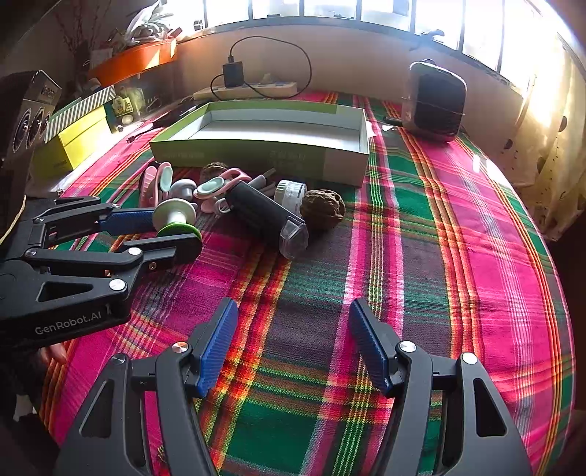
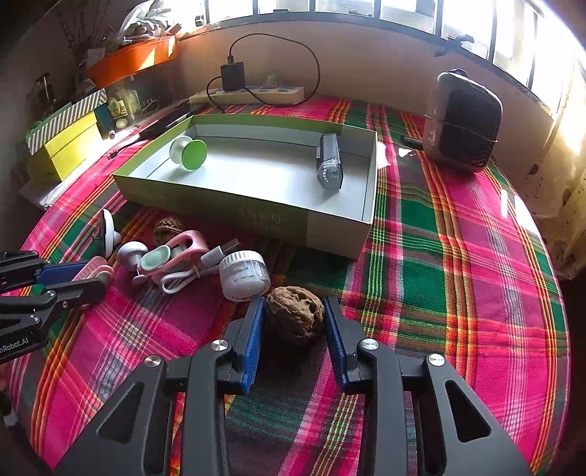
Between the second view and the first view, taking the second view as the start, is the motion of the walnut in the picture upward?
Yes.

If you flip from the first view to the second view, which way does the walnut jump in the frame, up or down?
Down.

